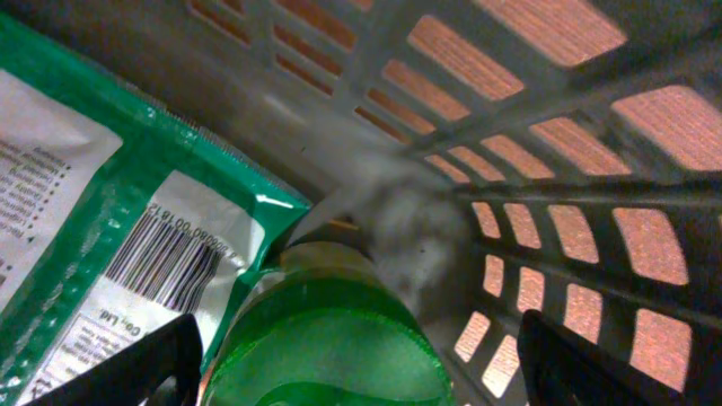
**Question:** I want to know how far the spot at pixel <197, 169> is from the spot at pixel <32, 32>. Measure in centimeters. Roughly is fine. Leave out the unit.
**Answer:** 7

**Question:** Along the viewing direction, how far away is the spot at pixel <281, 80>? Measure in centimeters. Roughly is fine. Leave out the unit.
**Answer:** 15

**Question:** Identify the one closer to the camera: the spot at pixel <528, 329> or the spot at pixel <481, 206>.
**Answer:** spot at pixel <528, 329>

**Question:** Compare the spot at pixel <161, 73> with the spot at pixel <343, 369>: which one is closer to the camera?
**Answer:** spot at pixel <343, 369>

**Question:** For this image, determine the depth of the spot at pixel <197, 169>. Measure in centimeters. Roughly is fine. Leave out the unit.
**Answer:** 15

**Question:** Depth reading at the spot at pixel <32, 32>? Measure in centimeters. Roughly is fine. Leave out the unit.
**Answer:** 13

